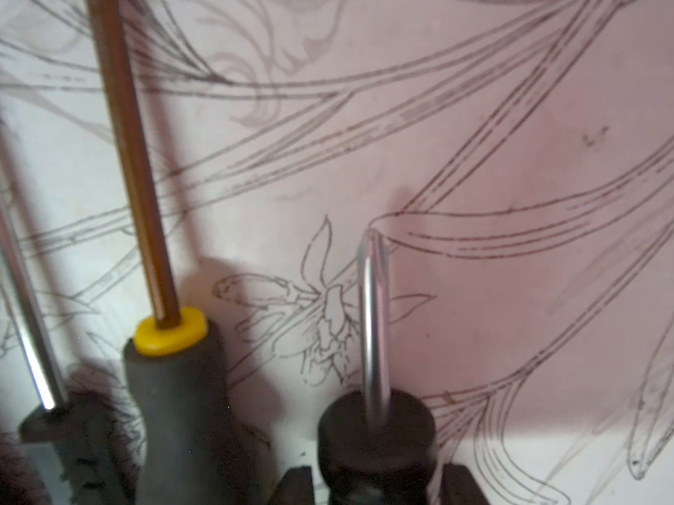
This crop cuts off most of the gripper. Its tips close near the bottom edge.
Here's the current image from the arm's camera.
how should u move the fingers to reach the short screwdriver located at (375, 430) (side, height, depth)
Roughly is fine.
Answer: You'd move 0 cm to the left, 2 cm up and 0 cm forward.
